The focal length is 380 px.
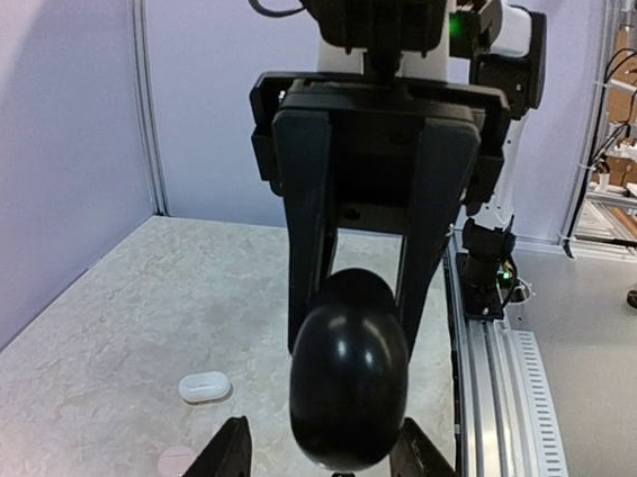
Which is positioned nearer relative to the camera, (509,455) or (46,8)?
(509,455)

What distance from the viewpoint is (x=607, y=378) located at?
0.437m

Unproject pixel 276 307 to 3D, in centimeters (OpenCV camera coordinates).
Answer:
(-6.9, 11.3, 61.5)

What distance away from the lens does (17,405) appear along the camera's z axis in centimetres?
39.2

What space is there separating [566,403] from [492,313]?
0.198 m

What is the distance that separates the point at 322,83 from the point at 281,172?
42 mm

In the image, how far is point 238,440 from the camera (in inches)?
3.48

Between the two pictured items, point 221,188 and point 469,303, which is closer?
point 469,303

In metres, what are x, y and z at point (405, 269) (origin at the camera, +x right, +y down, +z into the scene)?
(0.025, 0.009, 0.110)

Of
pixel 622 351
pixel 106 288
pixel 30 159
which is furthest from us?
pixel 106 288

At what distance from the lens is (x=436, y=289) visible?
0.652 m

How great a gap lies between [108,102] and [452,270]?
80.7 cm

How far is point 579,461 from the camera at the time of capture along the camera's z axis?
332mm

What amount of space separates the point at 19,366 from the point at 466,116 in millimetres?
667

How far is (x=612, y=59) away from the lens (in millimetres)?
551

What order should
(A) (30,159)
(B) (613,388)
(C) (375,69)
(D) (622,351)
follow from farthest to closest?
(A) (30,159), (D) (622,351), (B) (613,388), (C) (375,69)

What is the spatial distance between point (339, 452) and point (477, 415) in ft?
1.441

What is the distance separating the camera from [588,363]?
467 millimetres

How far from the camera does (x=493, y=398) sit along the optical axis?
44.0 cm

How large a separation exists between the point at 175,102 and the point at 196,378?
2.186ft

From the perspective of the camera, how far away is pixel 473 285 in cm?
62.9

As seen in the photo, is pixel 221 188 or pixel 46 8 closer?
pixel 46 8

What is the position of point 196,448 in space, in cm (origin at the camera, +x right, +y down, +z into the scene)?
(-14.1, 24.2, 38.2)
